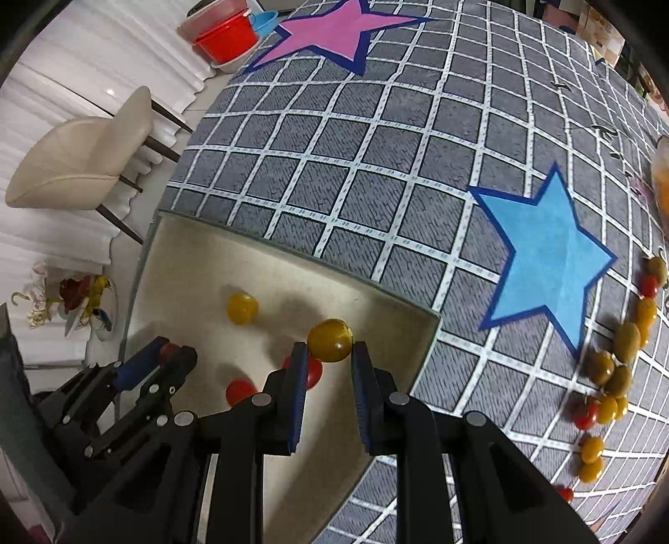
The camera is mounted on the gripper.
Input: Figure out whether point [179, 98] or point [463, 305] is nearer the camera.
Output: point [463, 305]
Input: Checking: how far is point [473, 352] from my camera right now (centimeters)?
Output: 12.6
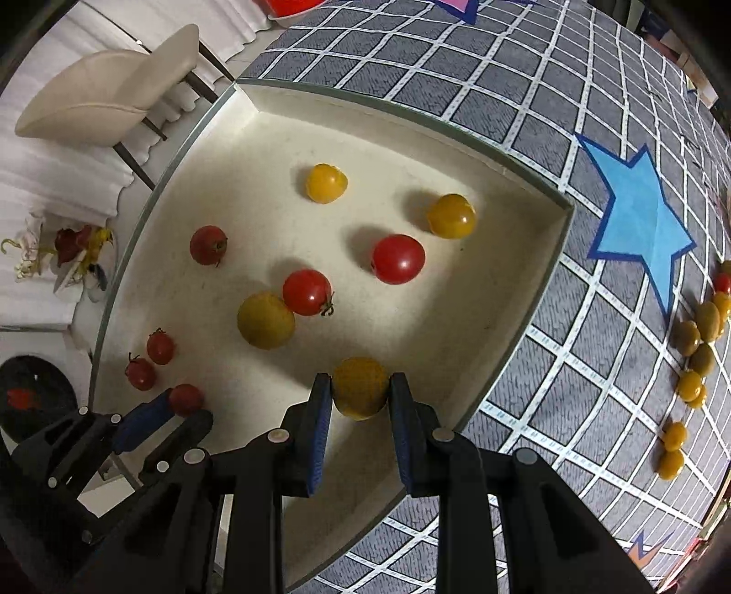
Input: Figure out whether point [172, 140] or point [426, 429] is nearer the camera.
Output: point [426, 429]
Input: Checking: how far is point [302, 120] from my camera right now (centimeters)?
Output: 14.5
